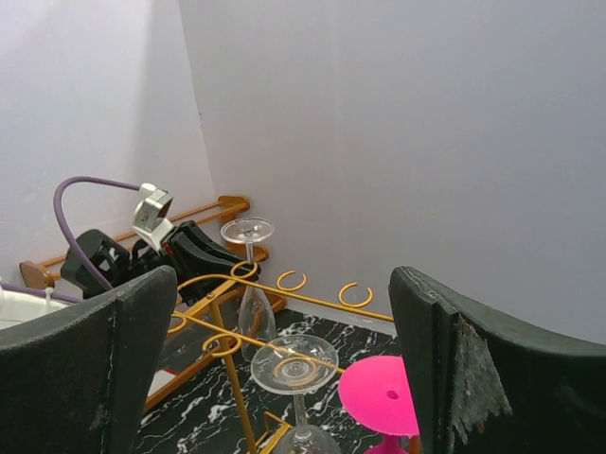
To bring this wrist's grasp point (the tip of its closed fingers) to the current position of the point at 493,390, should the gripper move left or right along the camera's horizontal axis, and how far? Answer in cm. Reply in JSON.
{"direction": "right", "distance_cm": 4.6}

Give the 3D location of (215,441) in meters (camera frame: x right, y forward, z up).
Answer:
(-0.149, 0.623, -0.356)

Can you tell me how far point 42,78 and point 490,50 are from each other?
0.769 metres

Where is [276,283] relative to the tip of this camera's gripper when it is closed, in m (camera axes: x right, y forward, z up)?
(-0.068, 0.872, -0.128)

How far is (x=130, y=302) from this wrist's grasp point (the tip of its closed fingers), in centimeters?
6.0

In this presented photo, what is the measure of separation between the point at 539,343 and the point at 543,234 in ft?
2.269

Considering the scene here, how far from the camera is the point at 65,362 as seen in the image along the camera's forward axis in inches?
2.99

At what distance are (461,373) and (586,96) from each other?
0.651m

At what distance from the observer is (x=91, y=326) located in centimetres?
8.6

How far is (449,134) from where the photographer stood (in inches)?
26.50

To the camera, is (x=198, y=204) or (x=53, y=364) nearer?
(x=53, y=364)

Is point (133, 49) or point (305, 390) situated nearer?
point (305, 390)

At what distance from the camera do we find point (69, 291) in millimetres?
637

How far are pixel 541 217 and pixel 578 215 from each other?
5.2 centimetres

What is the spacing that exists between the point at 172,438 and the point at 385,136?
67.7 cm

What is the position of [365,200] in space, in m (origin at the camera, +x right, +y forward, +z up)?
(0.132, 0.807, 0.064)

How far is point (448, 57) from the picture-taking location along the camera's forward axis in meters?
0.632

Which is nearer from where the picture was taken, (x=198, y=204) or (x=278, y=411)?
(x=278, y=411)

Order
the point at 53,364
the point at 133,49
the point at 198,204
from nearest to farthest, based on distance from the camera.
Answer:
the point at 53,364 < the point at 133,49 < the point at 198,204

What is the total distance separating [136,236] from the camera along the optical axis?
811 millimetres

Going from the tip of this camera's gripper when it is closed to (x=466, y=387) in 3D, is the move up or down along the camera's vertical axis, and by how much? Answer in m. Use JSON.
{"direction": "down", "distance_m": 0.020}

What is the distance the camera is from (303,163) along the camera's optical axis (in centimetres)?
85.2

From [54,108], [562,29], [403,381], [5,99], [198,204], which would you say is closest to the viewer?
[403,381]

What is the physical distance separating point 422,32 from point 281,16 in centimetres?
29.2

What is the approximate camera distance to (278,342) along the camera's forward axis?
316 mm

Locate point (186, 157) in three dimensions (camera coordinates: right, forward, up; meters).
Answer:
(-0.293, 0.926, 0.182)

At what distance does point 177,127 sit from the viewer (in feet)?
2.936
